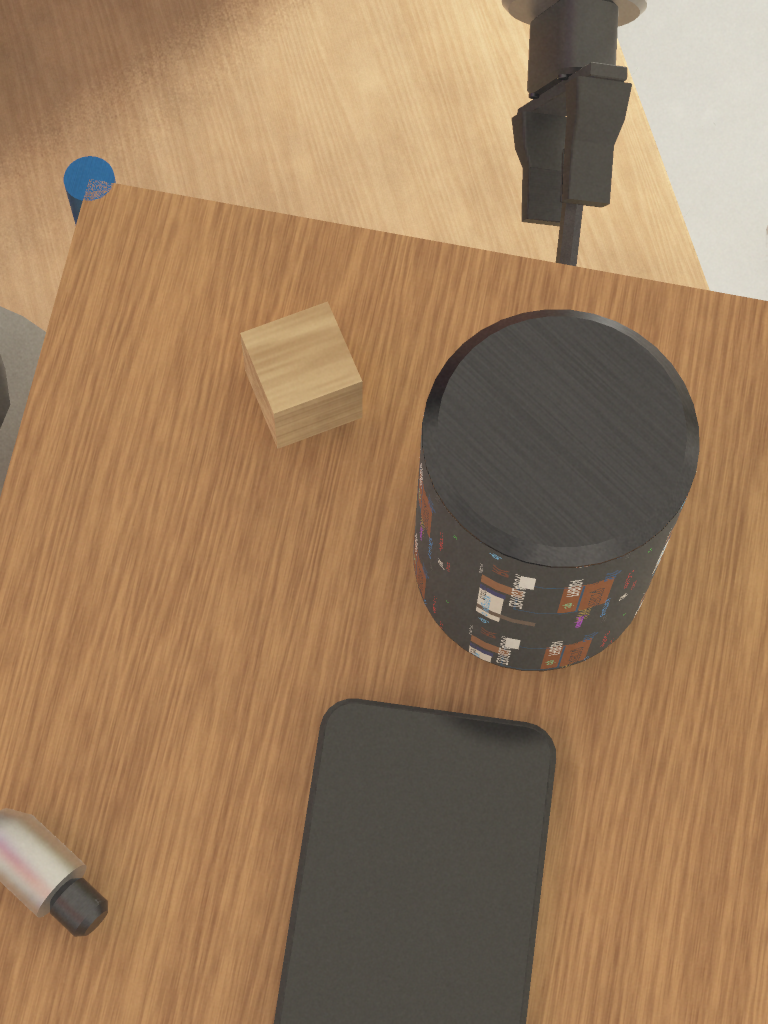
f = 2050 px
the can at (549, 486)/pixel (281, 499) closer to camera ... can at (549, 486)
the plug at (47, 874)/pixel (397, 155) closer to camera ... plug at (47, 874)
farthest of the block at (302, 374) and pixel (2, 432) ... pixel (2, 432)
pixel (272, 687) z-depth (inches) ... 24.8
